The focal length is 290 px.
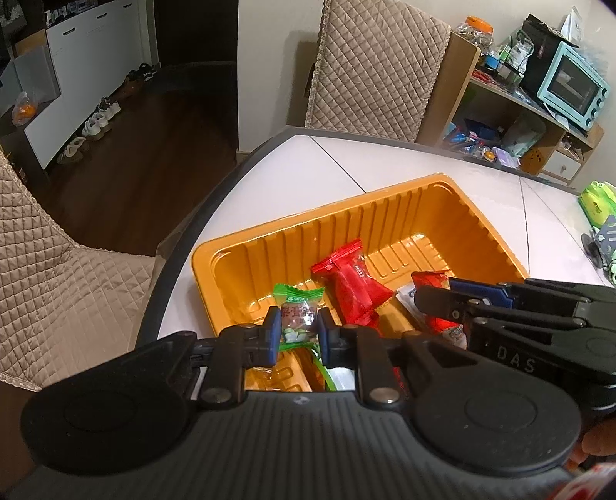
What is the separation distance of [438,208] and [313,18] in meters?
1.011

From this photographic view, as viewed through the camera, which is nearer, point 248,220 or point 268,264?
point 268,264

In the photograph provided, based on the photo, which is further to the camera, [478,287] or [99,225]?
[99,225]

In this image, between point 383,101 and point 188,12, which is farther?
point 188,12

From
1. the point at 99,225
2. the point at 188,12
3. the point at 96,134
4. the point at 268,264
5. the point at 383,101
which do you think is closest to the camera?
the point at 268,264

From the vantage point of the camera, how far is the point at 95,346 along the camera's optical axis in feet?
1.559

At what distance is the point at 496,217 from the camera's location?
364mm

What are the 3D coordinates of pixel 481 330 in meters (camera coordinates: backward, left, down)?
(-0.111, -0.085, 0.041)

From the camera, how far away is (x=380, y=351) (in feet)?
0.272

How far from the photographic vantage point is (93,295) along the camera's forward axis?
1.777 ft

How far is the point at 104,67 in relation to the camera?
1.531 m

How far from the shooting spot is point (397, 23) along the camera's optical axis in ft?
2.264

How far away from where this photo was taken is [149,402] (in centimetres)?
5.2

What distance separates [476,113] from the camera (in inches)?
43.78

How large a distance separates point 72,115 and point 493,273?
2.294 m

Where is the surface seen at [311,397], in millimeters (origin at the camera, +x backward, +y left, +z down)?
(-60, -2, 36)

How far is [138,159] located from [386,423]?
174.7 centimetres

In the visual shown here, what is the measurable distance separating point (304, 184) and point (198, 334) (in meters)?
0.212

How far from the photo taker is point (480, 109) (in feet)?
3.587

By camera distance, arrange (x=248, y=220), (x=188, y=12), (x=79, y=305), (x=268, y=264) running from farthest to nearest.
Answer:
(x=188, y=12), (x=79, y=305), (x=248, y=220), (x=268, y=264)

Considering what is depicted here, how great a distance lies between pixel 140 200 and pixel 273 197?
1193mm

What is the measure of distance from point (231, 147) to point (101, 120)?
1090mm

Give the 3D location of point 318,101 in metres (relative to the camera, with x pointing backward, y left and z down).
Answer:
(-0.919, -0.060, -0.497)
